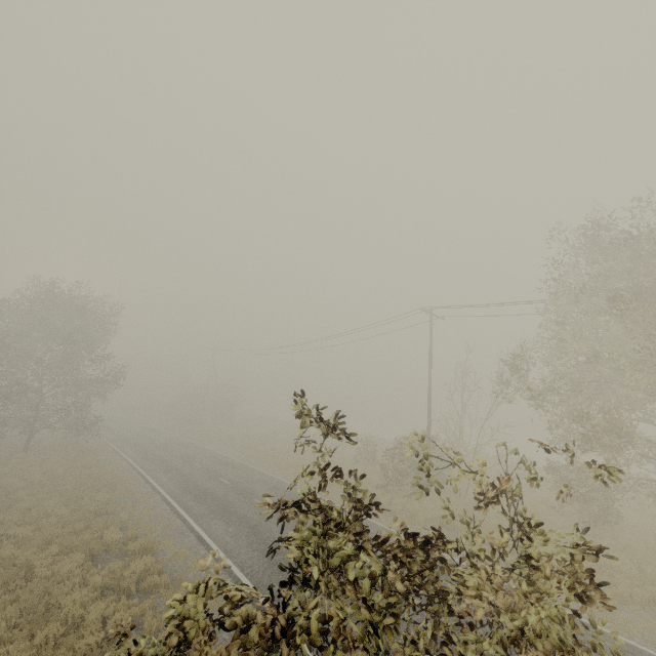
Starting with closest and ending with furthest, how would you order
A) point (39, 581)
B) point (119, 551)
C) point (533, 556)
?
1. point (533, 556)
2. point (39, 581)
3. point (119, 551)

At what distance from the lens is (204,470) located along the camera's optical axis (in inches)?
917

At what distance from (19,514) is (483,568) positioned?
20.0 metres

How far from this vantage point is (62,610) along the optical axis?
8961 millimetres

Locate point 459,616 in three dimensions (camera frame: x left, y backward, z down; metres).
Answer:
(-1.42, -3.54, 3.11)

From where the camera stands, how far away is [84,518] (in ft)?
49.6

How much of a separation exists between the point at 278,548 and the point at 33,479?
952 inches

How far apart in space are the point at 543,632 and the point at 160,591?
1129 centimetres

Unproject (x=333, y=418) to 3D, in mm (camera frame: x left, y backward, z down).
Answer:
(-85, -4961, 1372)

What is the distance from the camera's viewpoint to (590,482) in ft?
52.6

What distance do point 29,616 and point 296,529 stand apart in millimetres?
9712

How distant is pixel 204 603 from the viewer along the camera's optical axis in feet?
11.1

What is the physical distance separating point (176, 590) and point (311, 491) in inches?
380

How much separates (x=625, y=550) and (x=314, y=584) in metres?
18.5

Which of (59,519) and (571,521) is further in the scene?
(571,521)

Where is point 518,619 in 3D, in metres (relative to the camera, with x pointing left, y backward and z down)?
(-1.81, -3.12, 2.77)

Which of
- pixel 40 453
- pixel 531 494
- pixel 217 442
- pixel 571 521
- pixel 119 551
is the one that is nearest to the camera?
pixel 119 551

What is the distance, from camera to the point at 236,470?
937 inches

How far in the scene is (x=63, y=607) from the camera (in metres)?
9.09

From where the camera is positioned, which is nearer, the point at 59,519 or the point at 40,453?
the point at 59,519

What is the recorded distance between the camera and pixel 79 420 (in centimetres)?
2588

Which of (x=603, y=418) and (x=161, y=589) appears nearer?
(x=161, y=589)
